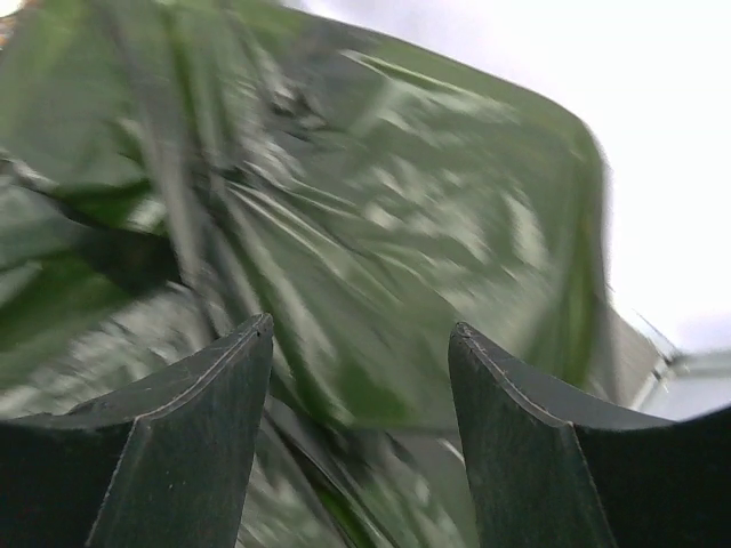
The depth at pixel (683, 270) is 0.56 meters.
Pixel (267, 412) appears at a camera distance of 0.19 meters.
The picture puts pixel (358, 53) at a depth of 0.22 meters.
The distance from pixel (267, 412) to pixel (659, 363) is 0.68 meters.
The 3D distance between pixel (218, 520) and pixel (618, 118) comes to 0.54 meters.
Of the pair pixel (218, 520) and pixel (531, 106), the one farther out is pixel (531, 106).
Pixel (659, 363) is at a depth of 0.66 meters.
